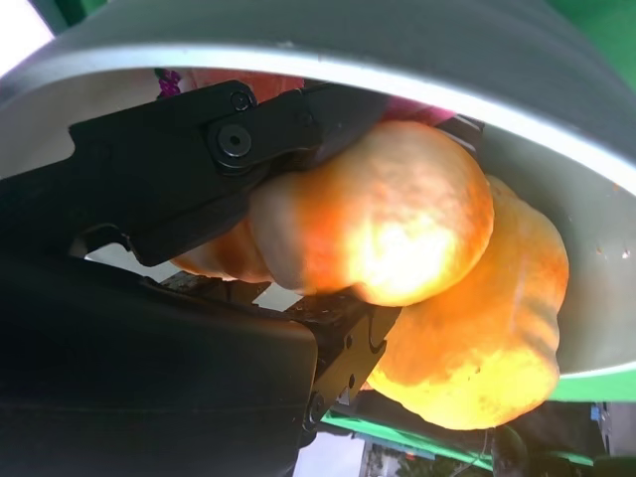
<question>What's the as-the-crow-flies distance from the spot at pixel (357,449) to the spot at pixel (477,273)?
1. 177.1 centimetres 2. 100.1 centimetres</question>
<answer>1.</answer>
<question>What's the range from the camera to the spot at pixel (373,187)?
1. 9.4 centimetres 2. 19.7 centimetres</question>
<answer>1.</answer>
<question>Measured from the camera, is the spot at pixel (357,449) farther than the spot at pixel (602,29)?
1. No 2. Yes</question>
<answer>2.</answer>
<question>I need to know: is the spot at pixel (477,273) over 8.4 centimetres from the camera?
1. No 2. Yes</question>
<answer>2.</answer>
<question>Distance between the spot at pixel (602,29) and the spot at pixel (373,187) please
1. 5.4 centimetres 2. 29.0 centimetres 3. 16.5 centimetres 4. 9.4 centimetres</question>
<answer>4.</answer>
